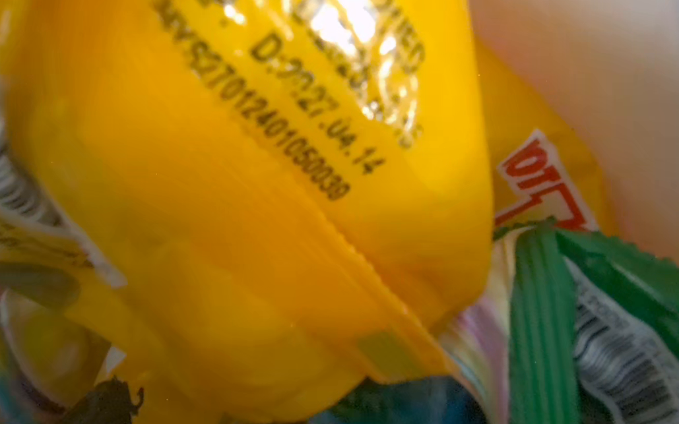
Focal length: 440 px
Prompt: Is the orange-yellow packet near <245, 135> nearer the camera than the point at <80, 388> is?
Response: yes

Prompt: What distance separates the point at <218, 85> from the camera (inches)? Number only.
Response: 1.9

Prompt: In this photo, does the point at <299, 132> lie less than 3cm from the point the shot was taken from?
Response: no

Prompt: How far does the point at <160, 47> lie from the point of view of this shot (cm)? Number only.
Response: 4.7

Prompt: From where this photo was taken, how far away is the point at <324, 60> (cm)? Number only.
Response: 5.0

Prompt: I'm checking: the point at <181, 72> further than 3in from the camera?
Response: no

